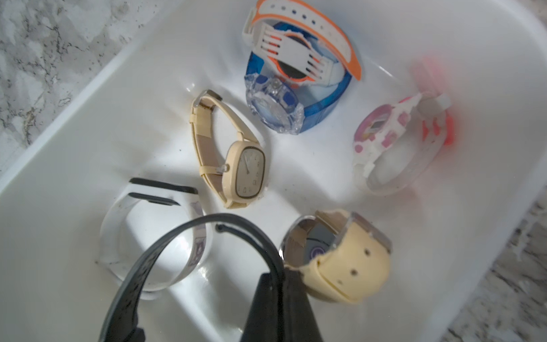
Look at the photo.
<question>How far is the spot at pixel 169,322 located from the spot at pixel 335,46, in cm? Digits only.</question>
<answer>17.9</answer>
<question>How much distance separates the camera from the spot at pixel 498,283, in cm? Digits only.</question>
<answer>13.3</answer>
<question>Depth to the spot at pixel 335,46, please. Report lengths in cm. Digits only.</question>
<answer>11.9</answer>
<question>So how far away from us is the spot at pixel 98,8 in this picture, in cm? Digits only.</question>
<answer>18.9</answer>
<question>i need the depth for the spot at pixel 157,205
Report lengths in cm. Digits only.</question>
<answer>15.5</answer>
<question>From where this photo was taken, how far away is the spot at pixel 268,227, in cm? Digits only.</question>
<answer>14.6</answer>
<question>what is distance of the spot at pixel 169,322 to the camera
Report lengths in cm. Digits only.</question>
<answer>14.2</answer>
